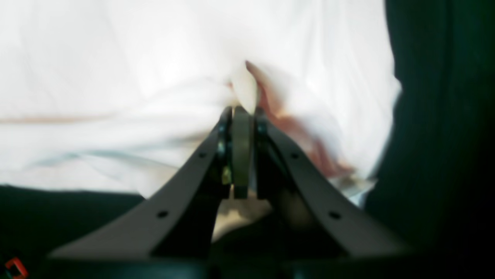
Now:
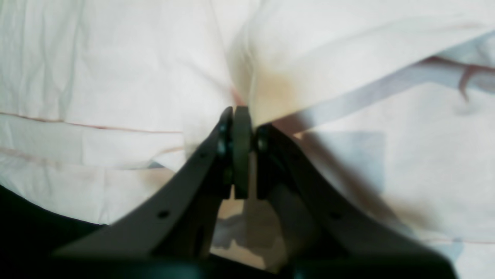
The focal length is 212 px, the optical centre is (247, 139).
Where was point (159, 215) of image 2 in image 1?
on the gripper
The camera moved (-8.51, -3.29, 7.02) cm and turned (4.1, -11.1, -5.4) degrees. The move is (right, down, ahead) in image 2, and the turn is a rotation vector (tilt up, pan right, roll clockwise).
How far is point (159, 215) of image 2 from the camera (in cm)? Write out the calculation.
Match in image 1: it moves with the camera, so can't triangulate
Depth ~ 5.8 cm
